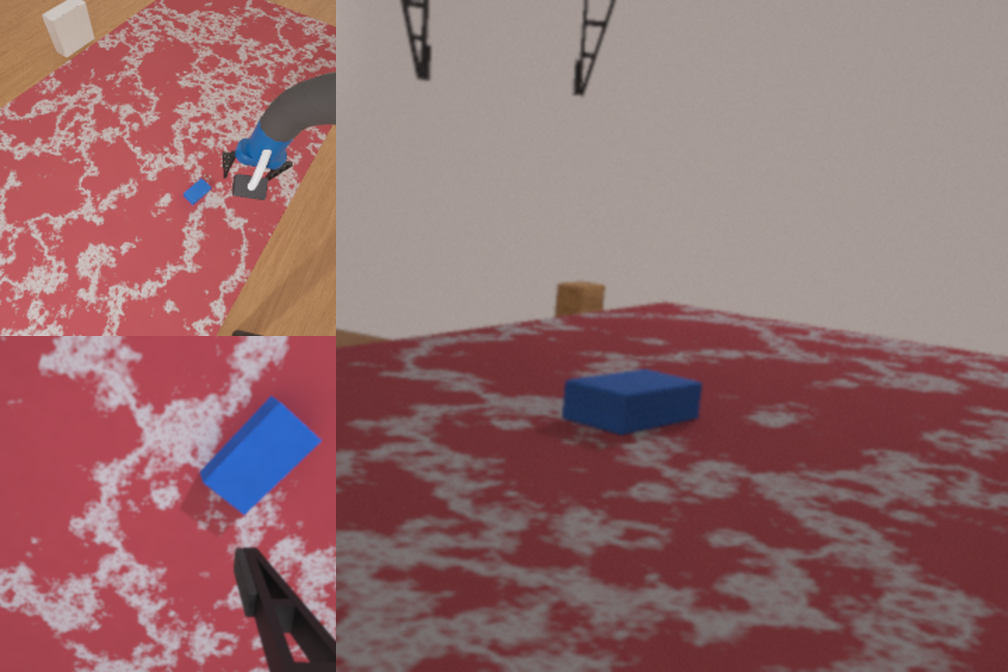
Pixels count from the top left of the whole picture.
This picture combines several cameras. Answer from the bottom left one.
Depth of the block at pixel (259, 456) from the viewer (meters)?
0.266 m
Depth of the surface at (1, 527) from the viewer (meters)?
0.311 m
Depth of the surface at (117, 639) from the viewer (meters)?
0.370 m
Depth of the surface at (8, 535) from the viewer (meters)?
0.315 m
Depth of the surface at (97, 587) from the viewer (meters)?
0.342 m
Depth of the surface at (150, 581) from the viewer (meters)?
0.340 m
